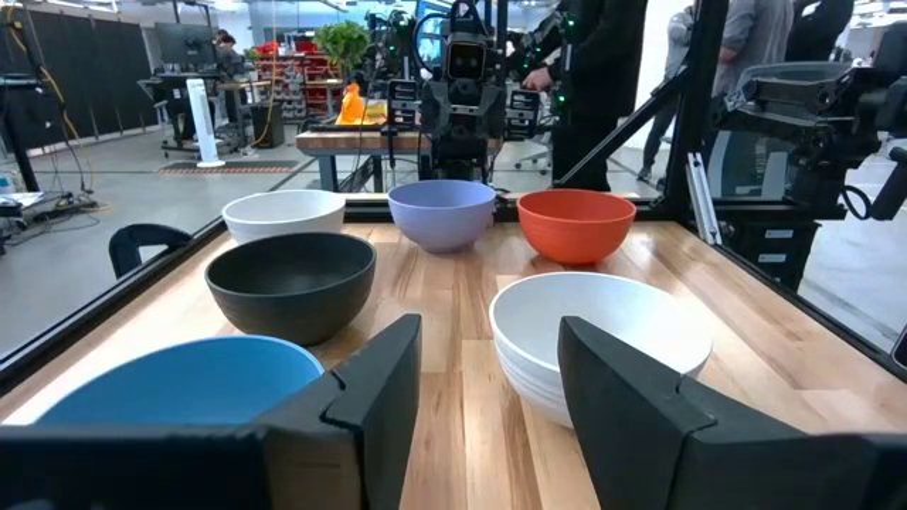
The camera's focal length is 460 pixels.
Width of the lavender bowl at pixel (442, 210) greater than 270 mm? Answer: nope
